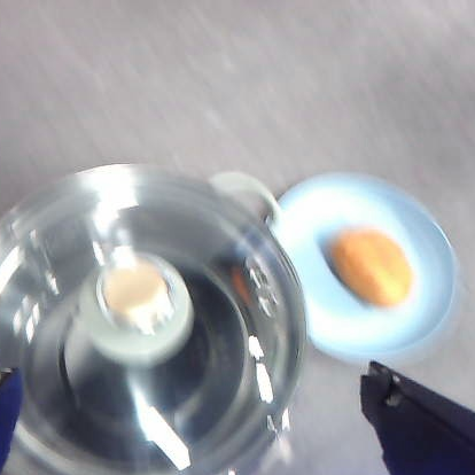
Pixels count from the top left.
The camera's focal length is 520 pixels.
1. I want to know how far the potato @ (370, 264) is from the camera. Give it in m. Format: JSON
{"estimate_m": 0.497}
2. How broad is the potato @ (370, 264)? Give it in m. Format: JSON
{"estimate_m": 0.062}
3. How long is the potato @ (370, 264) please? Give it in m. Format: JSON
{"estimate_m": 0.091}
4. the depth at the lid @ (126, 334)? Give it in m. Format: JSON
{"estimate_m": 0.317}
